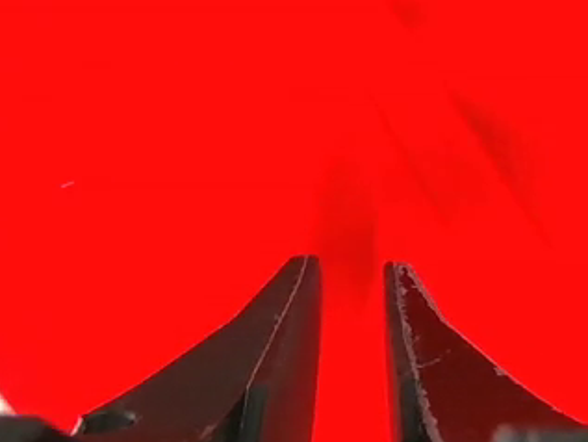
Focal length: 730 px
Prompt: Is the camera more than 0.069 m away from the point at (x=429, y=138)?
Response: yes

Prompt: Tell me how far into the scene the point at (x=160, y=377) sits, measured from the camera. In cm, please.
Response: The depth is 9.1 cm.

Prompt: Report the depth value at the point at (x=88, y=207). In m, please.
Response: Roughly 0.172 m from the viewpoint.

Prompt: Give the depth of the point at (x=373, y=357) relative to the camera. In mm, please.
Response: Roughly 170 mm.

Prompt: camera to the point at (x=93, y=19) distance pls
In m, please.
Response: The point at (x=93, y=19) sits about 0.155 m away.

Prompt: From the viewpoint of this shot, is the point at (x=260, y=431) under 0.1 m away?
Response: yes

